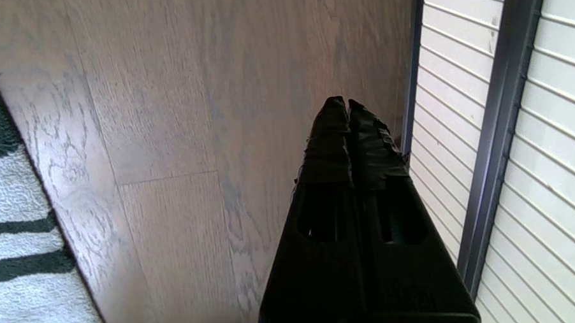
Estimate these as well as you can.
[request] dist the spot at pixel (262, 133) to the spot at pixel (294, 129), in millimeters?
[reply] About 45 mm apart.
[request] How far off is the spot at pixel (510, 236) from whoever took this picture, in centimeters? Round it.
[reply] Close to 32 cm.
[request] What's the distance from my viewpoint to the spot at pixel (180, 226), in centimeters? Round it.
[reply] 61 cm.
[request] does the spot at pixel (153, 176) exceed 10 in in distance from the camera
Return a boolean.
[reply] true
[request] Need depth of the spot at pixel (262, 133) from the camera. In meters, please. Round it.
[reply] About 0.56 m from the camera.
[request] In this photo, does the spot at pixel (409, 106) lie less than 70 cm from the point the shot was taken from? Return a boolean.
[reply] true
